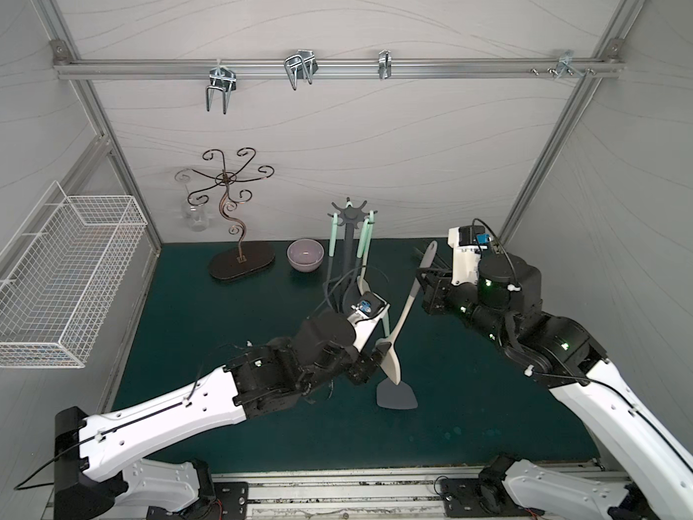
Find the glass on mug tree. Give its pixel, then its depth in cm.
(194, 212), 101.4 cm
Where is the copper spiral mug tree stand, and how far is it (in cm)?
(238, 264), 114.8 cm
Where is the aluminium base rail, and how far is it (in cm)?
(303, 497), 76.1 cm
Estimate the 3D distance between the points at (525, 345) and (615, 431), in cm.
12.6
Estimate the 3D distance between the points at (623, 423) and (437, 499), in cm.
47.7
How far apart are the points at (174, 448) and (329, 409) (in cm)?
49.1
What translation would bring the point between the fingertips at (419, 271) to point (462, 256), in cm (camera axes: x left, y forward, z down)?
-3.7, -10.2, -2.2
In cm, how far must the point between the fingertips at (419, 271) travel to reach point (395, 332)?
13.8
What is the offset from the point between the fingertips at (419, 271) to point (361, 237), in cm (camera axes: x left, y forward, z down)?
9.6, 7.9, -7.1
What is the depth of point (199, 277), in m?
1.141
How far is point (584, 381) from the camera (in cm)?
41.7
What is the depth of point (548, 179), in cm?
104.8
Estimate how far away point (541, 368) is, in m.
0.431
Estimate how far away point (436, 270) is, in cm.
59.4
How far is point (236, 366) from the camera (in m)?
0.470
